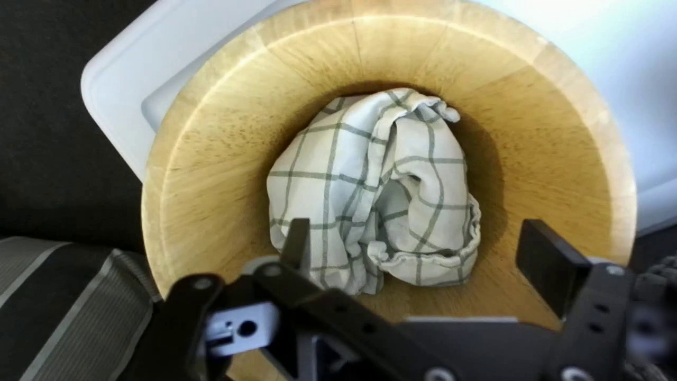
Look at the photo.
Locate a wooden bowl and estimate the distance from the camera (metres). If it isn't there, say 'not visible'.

(561, 137), 0.237 m

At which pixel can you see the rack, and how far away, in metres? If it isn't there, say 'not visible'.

not visible

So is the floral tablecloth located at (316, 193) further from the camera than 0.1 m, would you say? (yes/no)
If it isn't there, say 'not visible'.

not visible

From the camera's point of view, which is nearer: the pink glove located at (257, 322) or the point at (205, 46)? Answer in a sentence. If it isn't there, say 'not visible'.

not visible

